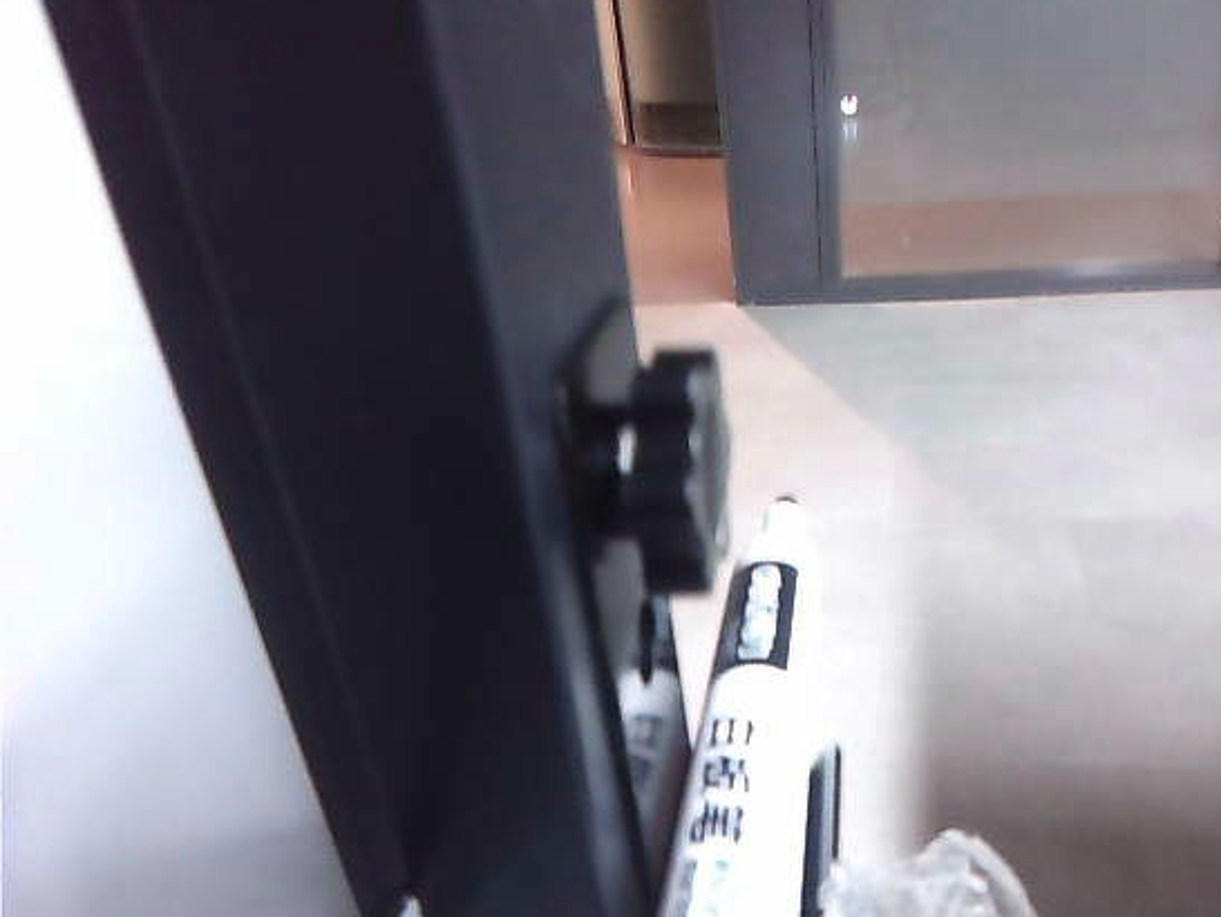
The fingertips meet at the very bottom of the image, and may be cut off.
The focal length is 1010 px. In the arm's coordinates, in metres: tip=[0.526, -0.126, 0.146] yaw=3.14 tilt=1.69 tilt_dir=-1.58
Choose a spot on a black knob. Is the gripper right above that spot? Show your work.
Black knob: at (671, 470)
Where the gripper would land: (633, 898)
Offset right in the picture ≈ 0.007 m
Offset up in the picture ≈ 0.007 m
Picture right, in the arm's axes = (cos(yaw), sin(yaw)) = (cos(3.14), sin(3.14)) = (-1.000, 0.002)
Picture up, in the arm's axes = (-sin(yaw), cos(yaw)) = (-0.002, -1.000)
Move = offset right × picture right + offset up × picture up = 0.007 × (-1.000, 0.002) + 0.007 × (-0.002, -1.000) = (-0.007, -0.007) m
Goal = tip + move = (0.526, -0.126) + (-0.007, -0.007) = (0.519, -0.133) m
Distance to move = √((-0.007)² + (-0.007)²) = 0.010 m
Lined up (within 0.02 m)? 0.010 < 0.02, so yes
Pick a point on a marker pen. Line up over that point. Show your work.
Marker pen: at (727, 797)
Where the gripper would land: (633, 898)
Offset right in the picture ≈ 0.008 m
Offset up in the picture ≈ 0.019 m
Picture right, in the arm's axes = (cos(yaw), sin(yaw)) = (cos(3.14), sin(3.14)) = (-1.000, 0.002)
Picture up, in the arm's axes = (-sin(yaw), cos(yaw)) = (-0.002, -1.000)
Move = offset right × picture right + offset up × picture up = 0.008 × (-1.000, 0.002) + 0.019 × (-0.002, -1.000) = (-0.008, -0.019) m
Goal = tip + move = (0.526, -0.126) + (-0.008, -0.019) = (0.518, -0.145) m
Distance to move = √((-0.008)² + (-0.019)²) = 0.021 m
Lined up before the move (within 0.02 m)? 0.021 ≥ 0.02, so no
